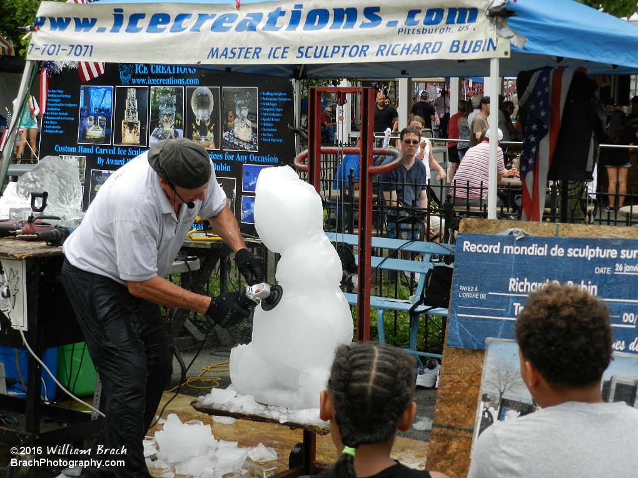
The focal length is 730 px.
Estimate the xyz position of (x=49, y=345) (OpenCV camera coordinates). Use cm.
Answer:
(-156, 62, 426)

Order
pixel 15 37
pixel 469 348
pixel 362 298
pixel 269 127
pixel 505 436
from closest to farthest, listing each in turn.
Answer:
pixel 505 436 < pixel 469 348 < pixel 362 298 < pixel 269 127 < pixel 15 37

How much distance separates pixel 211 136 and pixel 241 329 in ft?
5.99

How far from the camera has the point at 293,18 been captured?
4227 millimetres

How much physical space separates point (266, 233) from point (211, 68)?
3.15 m

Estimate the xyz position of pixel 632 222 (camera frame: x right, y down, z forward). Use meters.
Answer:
(2.80, -0.14, 6.55)

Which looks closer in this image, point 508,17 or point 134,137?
point 508,17

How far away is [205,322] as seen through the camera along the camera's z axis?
717 centimetres

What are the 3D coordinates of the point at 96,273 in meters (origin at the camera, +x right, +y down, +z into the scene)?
(-1.09, 0.17, 3.60)

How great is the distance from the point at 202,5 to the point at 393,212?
336 centimetres

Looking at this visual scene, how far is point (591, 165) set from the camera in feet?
17.5

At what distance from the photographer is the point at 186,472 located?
13.1ft

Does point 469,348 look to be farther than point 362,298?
No

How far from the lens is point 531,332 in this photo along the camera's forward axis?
189 centimetres

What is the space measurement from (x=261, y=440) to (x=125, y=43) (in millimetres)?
2628

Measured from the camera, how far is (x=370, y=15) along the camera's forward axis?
3998 mm

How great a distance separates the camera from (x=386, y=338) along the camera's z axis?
645 cm

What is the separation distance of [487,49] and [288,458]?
8.38 ft

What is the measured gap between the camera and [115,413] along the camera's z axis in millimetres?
3465

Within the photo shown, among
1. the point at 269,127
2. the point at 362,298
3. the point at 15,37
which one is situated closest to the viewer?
the point at 362,298

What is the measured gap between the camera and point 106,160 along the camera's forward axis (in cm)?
724

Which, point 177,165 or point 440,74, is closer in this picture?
point 177,165

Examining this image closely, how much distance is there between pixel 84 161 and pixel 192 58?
335 cm
